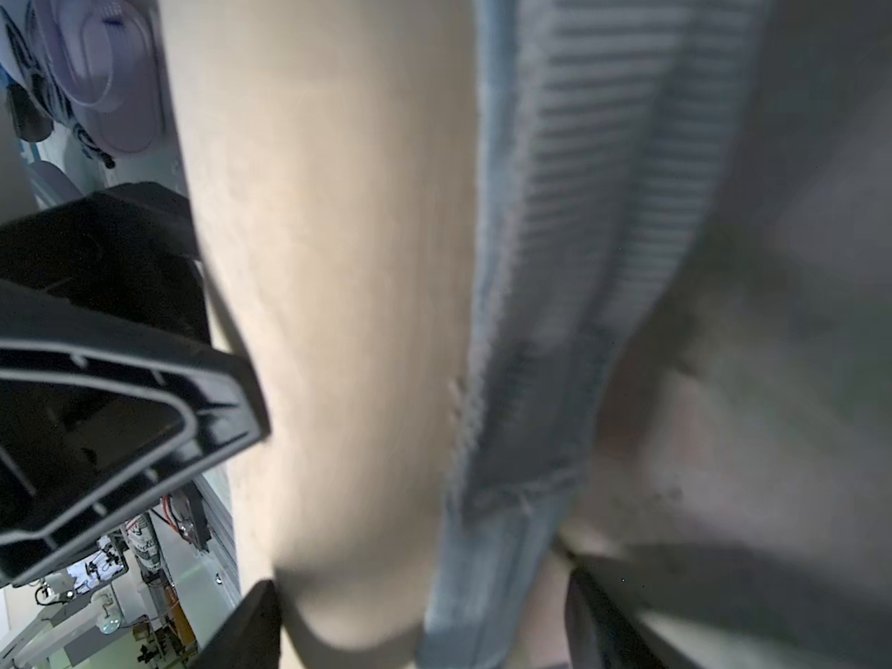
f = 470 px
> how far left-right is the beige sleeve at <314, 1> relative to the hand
left: 1.1 cm
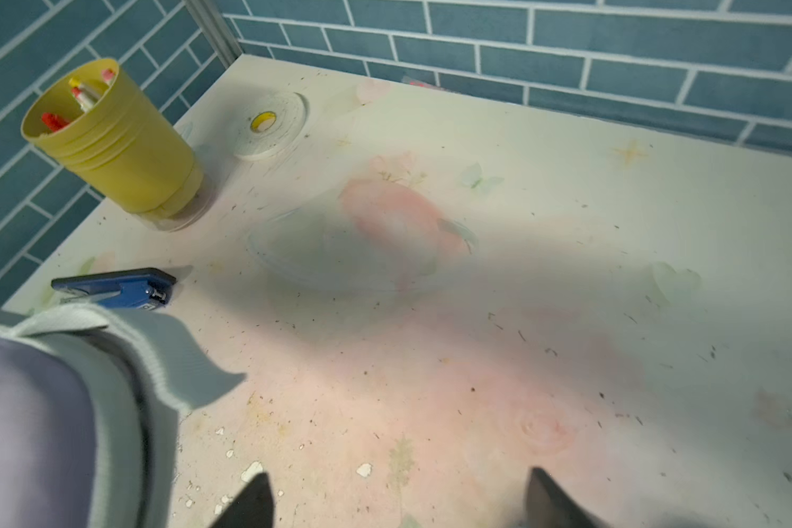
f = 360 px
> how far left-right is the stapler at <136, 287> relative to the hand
left: 29.5 cm
